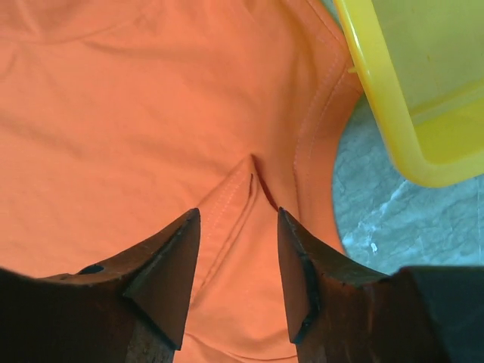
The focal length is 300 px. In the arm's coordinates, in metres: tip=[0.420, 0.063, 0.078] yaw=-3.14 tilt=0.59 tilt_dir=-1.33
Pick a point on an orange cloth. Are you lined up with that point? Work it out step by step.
Orange cloth: at (147, 111)
Going straight down, the gripper lands at: (255, 179)
Offset right in the picture: about -0.075 m
Offset up in the picture: about 0.046 m
Picture right, in the arm's axes = (cos(yaw), sin(yaw)) = (cos(-3.14), sin(-3.14)) = (-1.000, -0.002)
Picture up, in the arm's axes = (-sin(yaw), cos(yaw)) = (0.002, -1.000)
Move = offset right * picture right + offset up * picture up = -0.075 * (-1.000, -0.002) + 0.046 * (0.002, -1.000) = (0.075, -0.046) m
Goal = tip + move = (0.420, 0.063) + (0.075, -0.046) = (0.495, 0.017) m
Distance to move = sqrt(0.075^2 + (-0.046)^2) = 0.088 m
Lined up (within 0.02 m)? 0.088 >= 0.02, so no
